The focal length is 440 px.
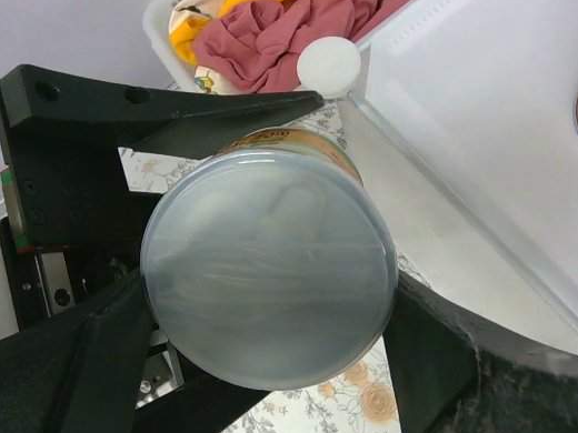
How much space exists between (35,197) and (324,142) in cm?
10.0

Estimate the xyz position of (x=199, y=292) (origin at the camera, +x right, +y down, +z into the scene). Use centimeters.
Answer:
(-2.6, 2.2, 12.4)

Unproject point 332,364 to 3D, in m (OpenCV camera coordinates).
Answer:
(0.012, 0.042, 0.125)

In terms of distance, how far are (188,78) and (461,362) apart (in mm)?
510

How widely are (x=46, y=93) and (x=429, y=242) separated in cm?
27.5

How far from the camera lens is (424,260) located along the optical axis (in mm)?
409

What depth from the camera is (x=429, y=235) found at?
0.314m

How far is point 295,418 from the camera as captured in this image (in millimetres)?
498

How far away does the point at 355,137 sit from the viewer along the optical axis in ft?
0.967

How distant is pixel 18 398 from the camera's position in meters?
0.062

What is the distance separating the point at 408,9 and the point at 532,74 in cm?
7.4

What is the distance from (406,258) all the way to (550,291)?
314mm

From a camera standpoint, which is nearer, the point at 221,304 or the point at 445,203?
the point at 221,304

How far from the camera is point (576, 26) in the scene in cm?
22.5

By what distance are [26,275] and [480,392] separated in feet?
0.457

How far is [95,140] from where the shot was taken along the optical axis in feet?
0.545

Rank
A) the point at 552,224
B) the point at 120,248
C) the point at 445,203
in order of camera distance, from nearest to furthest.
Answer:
the point at 120,248 < the point at 552,224 < the point at 445,203

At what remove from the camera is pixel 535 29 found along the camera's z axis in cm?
22.8

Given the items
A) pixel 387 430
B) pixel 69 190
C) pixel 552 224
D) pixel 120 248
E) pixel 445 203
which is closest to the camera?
pixel 69 190

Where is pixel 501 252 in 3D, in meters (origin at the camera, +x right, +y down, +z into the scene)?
(0.100, 0.017, 0.207)

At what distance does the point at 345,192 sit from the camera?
0.388 ft

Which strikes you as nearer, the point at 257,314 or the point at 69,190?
the point at 257,314

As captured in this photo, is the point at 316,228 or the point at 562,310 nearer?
the point at 316,228
